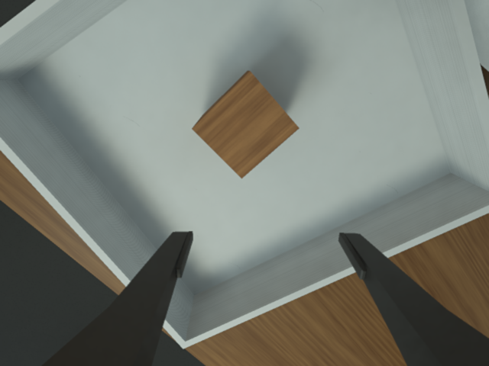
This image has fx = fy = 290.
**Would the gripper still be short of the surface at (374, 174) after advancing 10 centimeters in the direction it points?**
Yes

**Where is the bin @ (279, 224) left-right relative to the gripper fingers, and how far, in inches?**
Right 1.0 inches

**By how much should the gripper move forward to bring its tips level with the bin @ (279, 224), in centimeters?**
15.6 centimeters

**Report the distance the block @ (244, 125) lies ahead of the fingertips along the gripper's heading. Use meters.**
0.092 meters

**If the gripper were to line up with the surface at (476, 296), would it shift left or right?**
Right

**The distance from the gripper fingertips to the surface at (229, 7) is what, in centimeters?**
19.1 centimeters

